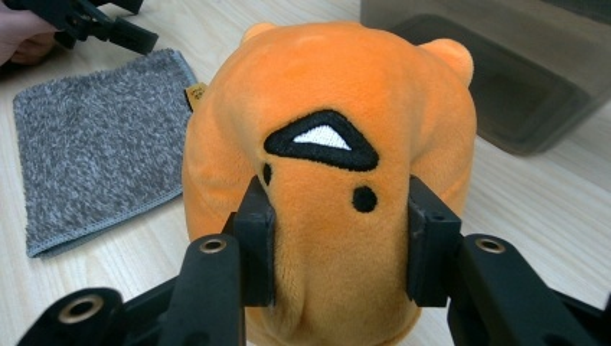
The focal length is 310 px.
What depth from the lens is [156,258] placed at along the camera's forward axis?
0.198 m

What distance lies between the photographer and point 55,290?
18.6 centimetres

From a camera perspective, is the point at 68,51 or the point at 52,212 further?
the point at 68,51

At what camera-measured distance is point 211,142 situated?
0.090 metres

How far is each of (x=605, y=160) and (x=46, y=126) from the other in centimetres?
43.0

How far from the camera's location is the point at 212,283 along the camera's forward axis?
5.5cm

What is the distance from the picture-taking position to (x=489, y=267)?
60 millimetres

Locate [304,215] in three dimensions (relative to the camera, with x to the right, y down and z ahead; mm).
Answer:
(0, 10, 71)

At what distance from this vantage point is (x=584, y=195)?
221 mm

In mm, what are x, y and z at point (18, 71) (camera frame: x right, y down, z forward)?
(-280, -99, 304)

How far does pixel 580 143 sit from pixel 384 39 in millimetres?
257

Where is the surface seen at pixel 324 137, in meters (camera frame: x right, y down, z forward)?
(0.004, -0.008, 0.070)

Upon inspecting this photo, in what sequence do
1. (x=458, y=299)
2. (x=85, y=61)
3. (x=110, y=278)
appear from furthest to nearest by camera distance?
1. (x=85, y=61)
2. (x=110, y=278)
3. (x=458, y=299)

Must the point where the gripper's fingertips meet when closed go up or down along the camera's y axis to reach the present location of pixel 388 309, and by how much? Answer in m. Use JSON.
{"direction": "down", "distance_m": 0.027}

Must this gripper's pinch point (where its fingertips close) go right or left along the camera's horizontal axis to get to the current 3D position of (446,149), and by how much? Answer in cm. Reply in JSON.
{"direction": "right", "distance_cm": 3.4}

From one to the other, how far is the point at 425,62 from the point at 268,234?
0.224 feet

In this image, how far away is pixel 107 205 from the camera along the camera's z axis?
0.674 ft

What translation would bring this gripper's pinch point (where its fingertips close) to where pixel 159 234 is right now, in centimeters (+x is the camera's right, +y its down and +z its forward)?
(-10.6, 3.4, 9.5)

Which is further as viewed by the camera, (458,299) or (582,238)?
(582,238)

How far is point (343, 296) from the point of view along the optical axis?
0.075 metres

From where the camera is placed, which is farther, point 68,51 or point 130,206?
point 68,51

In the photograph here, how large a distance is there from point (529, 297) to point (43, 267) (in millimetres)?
248

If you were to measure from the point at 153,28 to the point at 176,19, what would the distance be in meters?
0.028

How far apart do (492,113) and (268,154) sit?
227 mm

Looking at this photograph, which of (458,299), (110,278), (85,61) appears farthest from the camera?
(85,61)

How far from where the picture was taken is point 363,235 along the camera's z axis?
72 millimetres

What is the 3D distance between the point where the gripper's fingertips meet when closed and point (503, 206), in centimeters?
16.7
